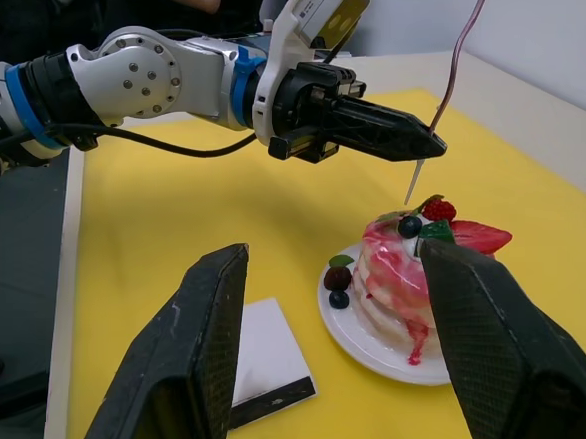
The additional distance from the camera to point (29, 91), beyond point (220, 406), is 19 centimeters.
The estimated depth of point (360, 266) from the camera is 25 centimeters.
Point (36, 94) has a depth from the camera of 26 centimeters.
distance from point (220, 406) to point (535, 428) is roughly 5 centimeters
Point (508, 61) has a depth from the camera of 77 centimeters.
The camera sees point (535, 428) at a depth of 6 centimeters.
